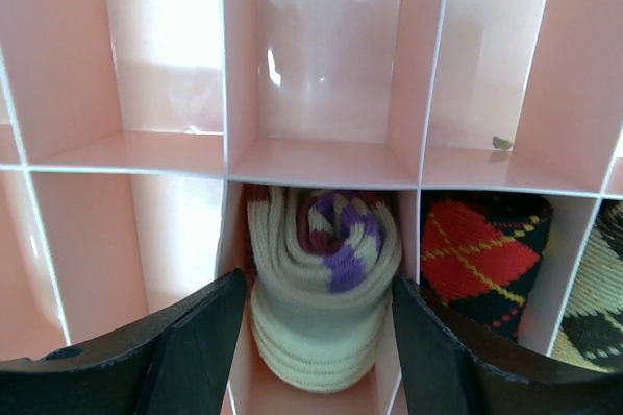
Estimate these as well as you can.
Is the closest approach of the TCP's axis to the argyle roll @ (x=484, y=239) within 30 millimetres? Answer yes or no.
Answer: No
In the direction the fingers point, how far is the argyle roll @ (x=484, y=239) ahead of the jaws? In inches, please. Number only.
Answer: 0.3
